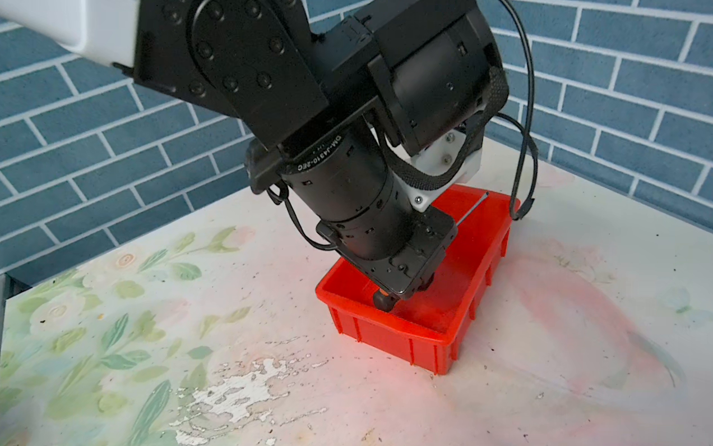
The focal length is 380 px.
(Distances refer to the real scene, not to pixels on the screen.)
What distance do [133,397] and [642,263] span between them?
530 millimetres

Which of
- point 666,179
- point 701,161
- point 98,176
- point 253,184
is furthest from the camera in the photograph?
point 98,176

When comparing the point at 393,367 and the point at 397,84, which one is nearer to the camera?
the point at 397,84

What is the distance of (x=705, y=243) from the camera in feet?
1.295

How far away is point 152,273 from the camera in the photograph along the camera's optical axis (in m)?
0.497

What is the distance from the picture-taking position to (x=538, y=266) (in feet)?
1.328

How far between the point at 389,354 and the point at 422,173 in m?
0.184

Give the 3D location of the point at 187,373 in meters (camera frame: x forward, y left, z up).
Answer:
(0.367, 0.170, -0.143)

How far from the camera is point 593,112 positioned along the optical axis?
0.500 m

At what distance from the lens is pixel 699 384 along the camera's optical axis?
0.939 ft

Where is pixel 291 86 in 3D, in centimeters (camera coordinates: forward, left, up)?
(17.4, 2.8, 5.4)

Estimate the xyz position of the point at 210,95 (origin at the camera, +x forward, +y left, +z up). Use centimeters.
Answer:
(16.7, 6.2, 4.9)

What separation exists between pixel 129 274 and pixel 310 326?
0.928 feet

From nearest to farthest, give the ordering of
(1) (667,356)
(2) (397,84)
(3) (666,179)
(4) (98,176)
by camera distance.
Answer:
1. (2) (397,84)
2. (1) (667,356)
3. (3) (666,179)
4. (4) (98,176)

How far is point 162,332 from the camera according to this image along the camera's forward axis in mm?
413

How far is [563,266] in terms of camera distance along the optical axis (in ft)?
1.312

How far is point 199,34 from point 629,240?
0.452 m

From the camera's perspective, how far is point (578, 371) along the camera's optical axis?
30.8cm

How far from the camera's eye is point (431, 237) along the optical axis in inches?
10.61

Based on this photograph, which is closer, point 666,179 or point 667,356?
point 667,356

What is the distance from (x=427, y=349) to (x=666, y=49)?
389 mm

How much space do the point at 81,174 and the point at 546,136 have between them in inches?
26.37

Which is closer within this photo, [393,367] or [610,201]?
[393,367]
